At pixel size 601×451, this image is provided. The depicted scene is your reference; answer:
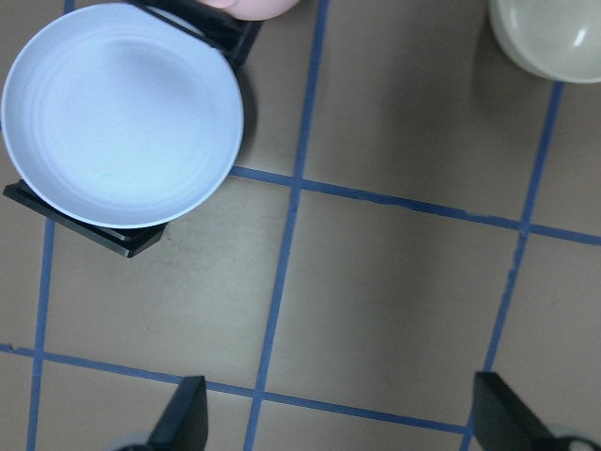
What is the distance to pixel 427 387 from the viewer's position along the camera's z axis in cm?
48.4

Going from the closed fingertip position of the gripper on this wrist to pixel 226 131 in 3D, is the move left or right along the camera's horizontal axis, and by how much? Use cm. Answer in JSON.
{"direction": "left", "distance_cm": 8.3}

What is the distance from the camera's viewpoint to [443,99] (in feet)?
1.407

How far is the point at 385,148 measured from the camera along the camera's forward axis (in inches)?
17.21

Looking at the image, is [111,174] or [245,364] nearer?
[111,174]

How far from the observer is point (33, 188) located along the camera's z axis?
37.0 centimetres

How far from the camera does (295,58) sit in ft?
1.384

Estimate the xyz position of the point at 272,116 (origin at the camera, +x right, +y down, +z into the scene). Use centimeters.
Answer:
(-3.0, -11.0, 43.2)

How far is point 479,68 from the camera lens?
0.424 meters

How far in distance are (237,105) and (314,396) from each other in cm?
31.9

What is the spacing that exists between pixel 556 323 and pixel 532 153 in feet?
0.613

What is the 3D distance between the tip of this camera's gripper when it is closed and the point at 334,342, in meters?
0.321

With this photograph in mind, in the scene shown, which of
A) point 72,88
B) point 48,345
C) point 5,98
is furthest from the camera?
point 48,345

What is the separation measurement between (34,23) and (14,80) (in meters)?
0.083

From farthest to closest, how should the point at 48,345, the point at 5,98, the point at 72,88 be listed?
the point at 48,345, the point at 72,88, the point at 5,98

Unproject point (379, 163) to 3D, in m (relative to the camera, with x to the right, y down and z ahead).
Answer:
(0.078, -0.064, 0.440)

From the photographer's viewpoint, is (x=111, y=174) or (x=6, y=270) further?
(x=6, y=270)

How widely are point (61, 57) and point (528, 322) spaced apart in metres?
0.532

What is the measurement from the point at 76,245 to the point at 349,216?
0.934ft

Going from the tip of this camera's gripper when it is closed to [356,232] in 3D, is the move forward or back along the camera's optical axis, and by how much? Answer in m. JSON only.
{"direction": "forward", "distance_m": 0.292}

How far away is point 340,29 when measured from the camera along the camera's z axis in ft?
1.369

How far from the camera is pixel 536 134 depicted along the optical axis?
1.431 ft

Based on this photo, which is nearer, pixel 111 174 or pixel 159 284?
pixel 111 174

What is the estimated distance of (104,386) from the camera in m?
0.480

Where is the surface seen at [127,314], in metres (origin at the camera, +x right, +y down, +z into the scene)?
(-0.188, 0.093, 0.465)

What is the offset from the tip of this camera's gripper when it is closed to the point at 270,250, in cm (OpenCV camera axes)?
(-4.6, -3.3, 29.4)

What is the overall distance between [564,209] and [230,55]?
368 millimetres
